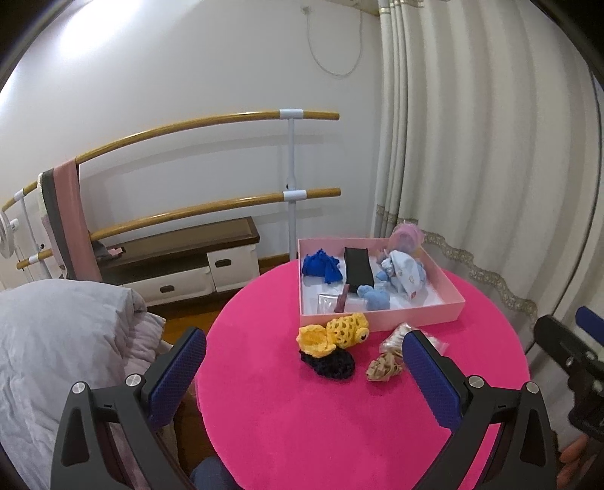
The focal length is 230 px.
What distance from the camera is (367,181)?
180.1 centimetres

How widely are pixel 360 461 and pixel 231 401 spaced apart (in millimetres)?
191

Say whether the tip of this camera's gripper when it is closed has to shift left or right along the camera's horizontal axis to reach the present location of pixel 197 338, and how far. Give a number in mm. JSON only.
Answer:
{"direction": "left", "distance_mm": 48}

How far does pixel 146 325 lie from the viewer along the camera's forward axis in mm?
638

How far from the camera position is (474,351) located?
32.4 cm

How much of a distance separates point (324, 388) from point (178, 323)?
4.598 ft

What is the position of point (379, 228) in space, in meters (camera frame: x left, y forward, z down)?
(-0.618, 1.864, -0.256)

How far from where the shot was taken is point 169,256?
1.244m

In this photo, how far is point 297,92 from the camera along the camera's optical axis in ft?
4.198

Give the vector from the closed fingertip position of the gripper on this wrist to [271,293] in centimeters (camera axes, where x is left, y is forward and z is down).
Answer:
(6.4, 35.7, 3.5)

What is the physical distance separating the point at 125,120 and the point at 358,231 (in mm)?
1998

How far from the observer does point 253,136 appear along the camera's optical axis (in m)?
1.335

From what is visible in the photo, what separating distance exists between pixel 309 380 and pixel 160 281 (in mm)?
1308

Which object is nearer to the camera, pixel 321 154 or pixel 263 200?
pixel 263 200

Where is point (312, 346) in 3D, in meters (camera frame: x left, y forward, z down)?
(-0.014, 0.324, 0.123)

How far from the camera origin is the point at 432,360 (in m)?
0.081

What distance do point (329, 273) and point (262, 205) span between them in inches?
48.81

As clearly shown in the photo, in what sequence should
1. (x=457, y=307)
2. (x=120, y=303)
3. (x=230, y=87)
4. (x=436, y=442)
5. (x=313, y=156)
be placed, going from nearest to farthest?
(x=436, y=442) < (x=457, y=307) < (x=120, y=303) < (x=230, y=87) < (x=313, y=156)

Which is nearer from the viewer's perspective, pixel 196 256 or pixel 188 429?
pixel 188 429

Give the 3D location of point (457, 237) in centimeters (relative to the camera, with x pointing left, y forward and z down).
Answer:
(-87.0, 114.0, -12.5)

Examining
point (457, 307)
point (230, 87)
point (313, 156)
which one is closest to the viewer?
point (457, 307)

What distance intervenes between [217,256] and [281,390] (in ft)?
3.846

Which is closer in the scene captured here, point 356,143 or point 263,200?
point 263,200

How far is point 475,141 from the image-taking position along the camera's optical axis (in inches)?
32.99

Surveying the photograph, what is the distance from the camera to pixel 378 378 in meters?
0.291

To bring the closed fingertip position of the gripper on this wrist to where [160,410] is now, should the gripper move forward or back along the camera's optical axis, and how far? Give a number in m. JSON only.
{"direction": "back", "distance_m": 0.071}

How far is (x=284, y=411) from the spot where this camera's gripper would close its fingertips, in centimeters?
22.1
